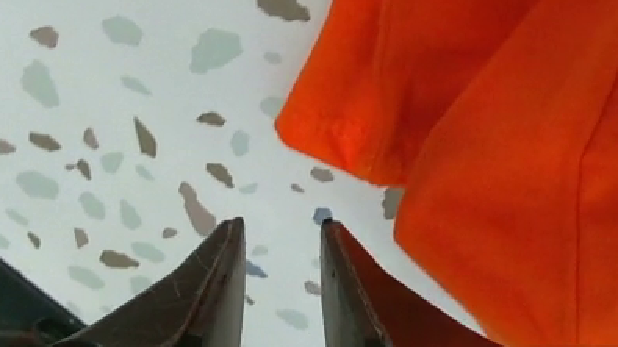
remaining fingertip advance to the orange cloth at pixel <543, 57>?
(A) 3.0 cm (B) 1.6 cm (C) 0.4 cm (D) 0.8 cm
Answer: (A)
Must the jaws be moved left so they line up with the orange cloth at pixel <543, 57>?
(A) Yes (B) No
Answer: (B)
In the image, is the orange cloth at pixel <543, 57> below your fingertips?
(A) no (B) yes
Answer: (A)
